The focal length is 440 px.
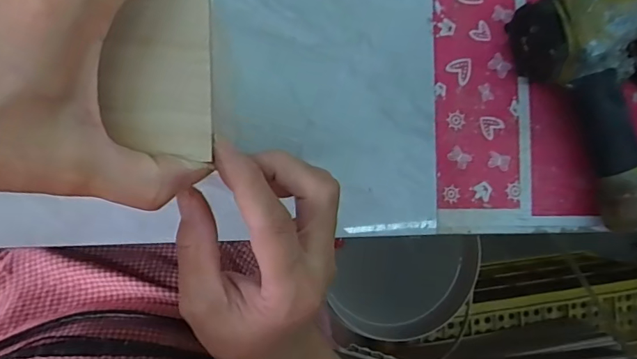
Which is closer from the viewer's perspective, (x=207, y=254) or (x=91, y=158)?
(x=91, y=158)

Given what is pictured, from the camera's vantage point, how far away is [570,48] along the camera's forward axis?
0.309 m

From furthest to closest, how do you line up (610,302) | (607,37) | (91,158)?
(610,302), (607,37), (91,158)

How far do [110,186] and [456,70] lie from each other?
0.282 m

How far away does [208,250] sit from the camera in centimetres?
22.8

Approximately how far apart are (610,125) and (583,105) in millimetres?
26

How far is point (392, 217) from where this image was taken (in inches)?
13.19

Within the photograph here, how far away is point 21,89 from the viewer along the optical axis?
0.526 ft

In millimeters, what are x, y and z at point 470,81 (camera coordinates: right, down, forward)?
(126, -81, 362)

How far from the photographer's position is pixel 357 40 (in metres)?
0.344

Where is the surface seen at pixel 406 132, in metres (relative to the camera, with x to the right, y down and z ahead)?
(0.069, -0.036, 0.340)

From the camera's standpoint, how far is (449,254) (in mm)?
722

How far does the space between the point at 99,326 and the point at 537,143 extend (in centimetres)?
36.3

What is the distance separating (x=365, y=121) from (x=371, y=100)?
0.056ft

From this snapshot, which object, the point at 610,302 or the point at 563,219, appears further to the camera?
the point at 610,302

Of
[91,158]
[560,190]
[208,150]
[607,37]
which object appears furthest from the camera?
[560,190]

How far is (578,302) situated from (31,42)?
86.6 centimetres

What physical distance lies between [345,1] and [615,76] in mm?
217

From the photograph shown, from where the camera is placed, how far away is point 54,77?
16.5 cm

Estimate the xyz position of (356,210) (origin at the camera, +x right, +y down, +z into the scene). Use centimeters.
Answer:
(3.0, 2.4, 34.2)

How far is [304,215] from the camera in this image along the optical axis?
22.3 cm

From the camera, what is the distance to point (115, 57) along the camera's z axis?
204mm
